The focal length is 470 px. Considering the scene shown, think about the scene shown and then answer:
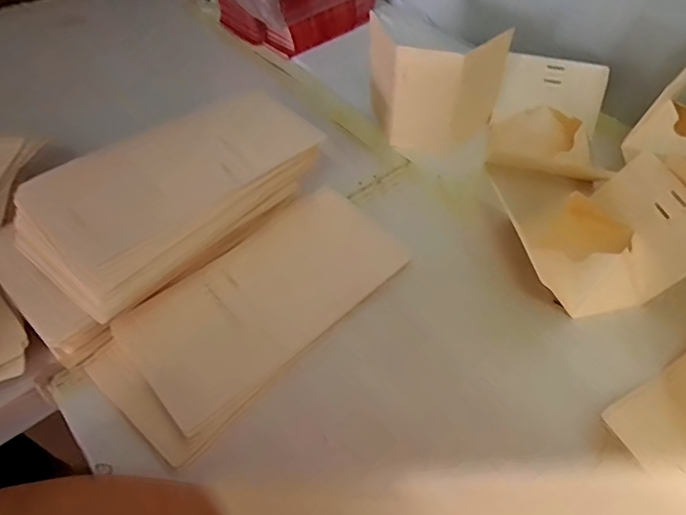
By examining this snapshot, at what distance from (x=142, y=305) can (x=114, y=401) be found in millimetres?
85

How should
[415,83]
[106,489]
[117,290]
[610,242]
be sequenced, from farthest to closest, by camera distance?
[415,83] > [610,242] > [117,290] > [106,489]

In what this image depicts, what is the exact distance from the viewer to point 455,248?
0.486 meters

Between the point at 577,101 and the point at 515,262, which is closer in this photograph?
the point at 515,262

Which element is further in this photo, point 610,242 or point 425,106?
point 425,106

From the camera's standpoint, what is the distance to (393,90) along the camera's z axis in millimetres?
531

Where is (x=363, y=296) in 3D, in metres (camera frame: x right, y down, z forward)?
(0.019, 0.036, 0.443)

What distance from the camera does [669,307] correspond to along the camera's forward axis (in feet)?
1.421

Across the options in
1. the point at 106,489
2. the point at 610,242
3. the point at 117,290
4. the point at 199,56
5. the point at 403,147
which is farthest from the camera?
the point at 199,56

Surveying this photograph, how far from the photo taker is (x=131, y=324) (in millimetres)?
431

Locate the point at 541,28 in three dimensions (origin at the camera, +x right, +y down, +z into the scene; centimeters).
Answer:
(27.2, -31.2, 63.1)

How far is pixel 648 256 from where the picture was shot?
436mm

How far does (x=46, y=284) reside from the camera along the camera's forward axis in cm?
40.9

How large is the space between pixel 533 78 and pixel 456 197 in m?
0.202

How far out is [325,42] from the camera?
73.1cm

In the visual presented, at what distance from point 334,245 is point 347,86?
1.285 ft

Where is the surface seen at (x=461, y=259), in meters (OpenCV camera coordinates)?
(0.120, 0.002, 0.478)

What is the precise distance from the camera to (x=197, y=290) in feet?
1.456

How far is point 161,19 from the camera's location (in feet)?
2.938

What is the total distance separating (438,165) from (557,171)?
13.7 centimetres

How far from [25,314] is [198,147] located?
7.92 inches

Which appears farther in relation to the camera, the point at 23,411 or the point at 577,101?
the point at 577,101

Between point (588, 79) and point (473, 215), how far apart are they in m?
0.239
